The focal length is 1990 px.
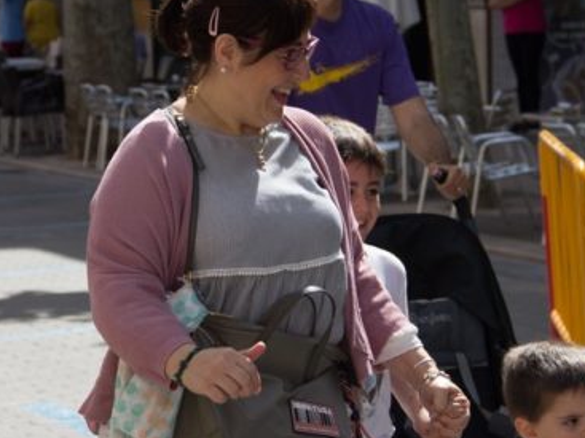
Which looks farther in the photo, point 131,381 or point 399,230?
point 399,230

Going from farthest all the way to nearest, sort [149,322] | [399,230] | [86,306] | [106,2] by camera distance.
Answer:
1. [106,2]
2. [86,306]
3. [399,230]
4. [149,322]

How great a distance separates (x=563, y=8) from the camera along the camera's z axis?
71.5 feet

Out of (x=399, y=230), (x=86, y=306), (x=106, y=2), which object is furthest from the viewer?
(x=106, y=2)

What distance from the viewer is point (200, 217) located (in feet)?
12.1

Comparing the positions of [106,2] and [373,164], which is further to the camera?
[106,2]

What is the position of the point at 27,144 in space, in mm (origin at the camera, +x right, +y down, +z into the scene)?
(-2995, -848, 22515)

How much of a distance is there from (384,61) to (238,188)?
2690mm

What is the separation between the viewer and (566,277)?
675 cm

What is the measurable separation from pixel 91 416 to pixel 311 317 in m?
0.48

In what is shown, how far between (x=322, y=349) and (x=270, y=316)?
118 mm

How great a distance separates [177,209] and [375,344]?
56 centimetres

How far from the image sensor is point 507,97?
17631mm

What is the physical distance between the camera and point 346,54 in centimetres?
627

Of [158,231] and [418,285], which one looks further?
[418,285]

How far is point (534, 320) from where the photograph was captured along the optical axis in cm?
1093

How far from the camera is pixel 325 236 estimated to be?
3772 millimetres

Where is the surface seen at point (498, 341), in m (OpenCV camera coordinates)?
(0.60, 0.36, 5.77)

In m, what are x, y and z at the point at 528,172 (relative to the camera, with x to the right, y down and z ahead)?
(1.71, -0.33, 14.45)

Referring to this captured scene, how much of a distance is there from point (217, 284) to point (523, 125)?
15649 millimetres

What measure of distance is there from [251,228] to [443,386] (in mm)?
505

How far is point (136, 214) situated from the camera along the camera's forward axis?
12.0ft

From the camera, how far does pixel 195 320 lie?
11.9ft
